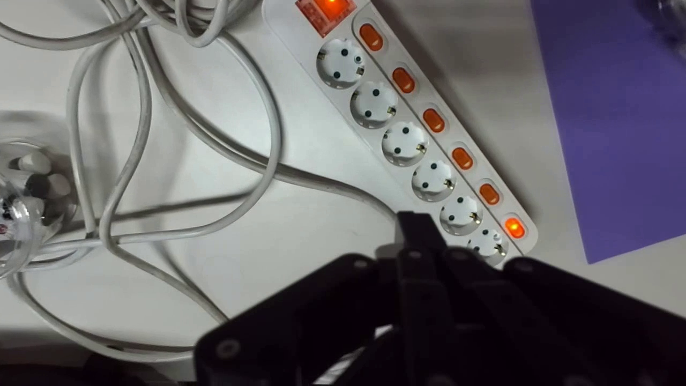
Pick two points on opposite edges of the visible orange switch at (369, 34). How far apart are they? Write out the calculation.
Actual span ≈ 2.2 cm
Endpoints: (362, 25), (380, 48)
Span in the image = √((380 − 362)² + (48 − 25)²) = 29 px
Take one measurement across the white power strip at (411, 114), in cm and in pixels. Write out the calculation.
Actual span ≈ 7.1 cm
Endpoints: (368, 146), (438, 95)
Span in the image = √((438 − 368)² + (146 − 95)²) = 87 px
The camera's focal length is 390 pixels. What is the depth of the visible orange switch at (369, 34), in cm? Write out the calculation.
Depth = focal length × actual span / span in the image = 390 × 2.2 / 29 = 29.6 cm
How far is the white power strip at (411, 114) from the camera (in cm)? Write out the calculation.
Depth = focal length × actual span / span in the image = 390 × 7.1 / 87 = 31.8 cm
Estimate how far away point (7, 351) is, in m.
0.44
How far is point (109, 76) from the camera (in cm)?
35.0
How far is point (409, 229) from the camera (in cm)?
15.1
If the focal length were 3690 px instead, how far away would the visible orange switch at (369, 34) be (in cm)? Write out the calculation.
Depth = focal length × actual span / span in the image = 3690 × 2.2 / 29 = 279.9 cm
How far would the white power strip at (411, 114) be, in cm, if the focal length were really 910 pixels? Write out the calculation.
Depth = focal length × actual span / span in the image = 910 × 7.1 / 87 = 74.3 cm
